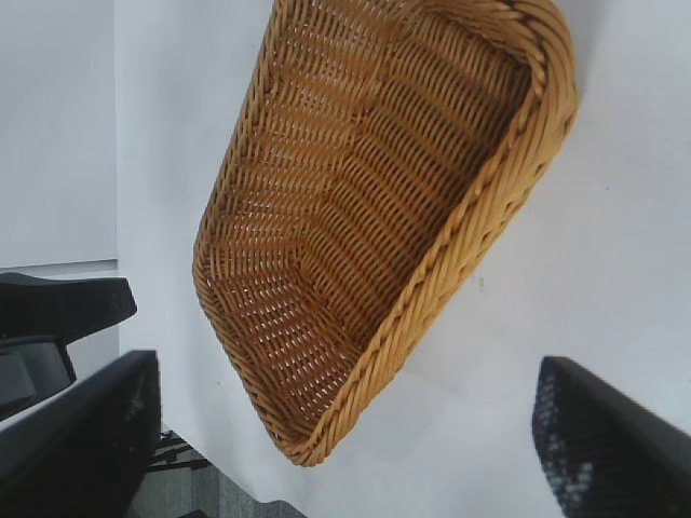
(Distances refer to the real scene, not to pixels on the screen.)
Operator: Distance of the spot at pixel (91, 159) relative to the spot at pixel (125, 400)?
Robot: Around 66.6 centimeters, point to point.
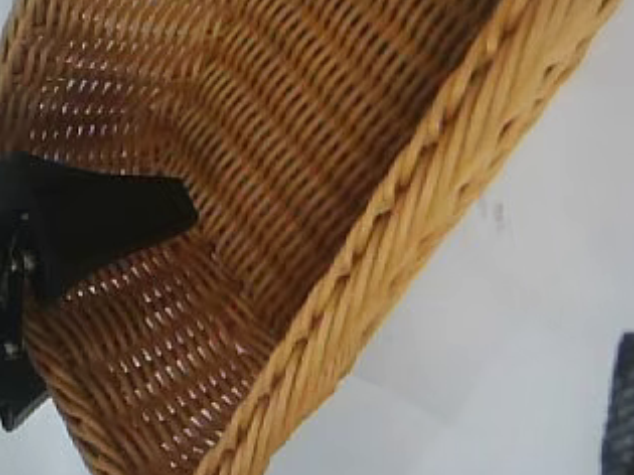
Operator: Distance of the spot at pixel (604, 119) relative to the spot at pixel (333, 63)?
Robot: Around 9.7 centimeters, point to point.
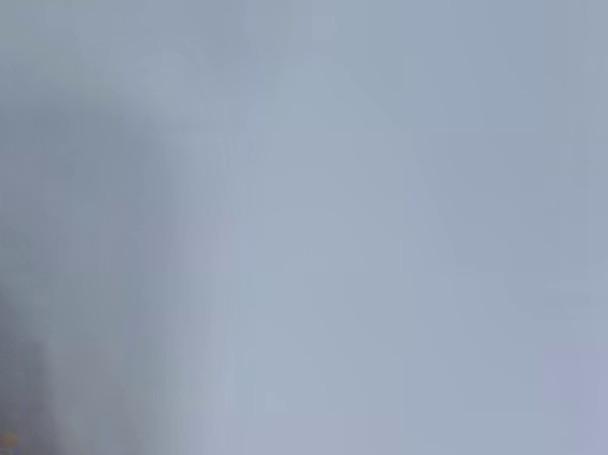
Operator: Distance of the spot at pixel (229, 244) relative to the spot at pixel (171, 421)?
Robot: Around 5.5 centimeters, point to point.
